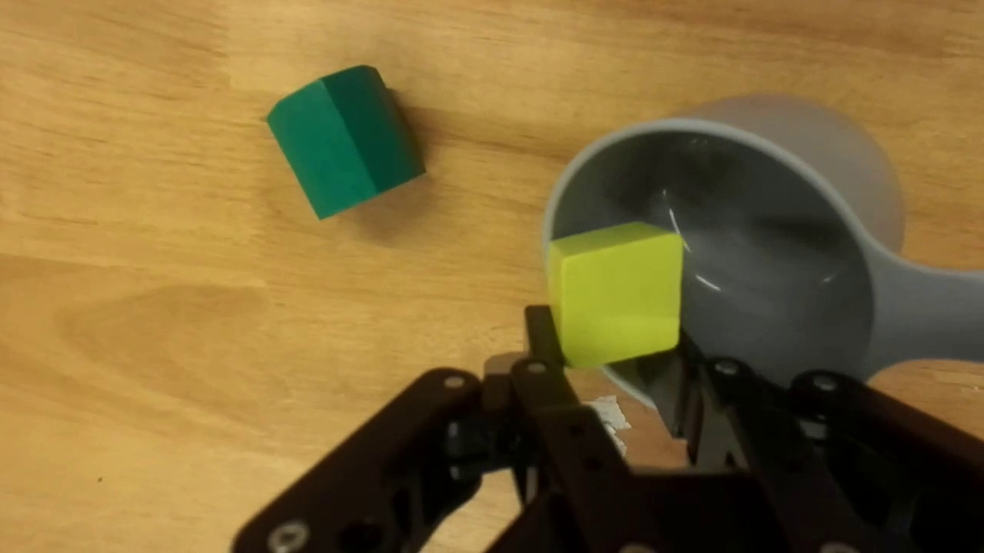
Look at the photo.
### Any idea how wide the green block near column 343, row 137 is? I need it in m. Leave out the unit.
0.038

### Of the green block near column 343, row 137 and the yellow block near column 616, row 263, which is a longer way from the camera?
green block

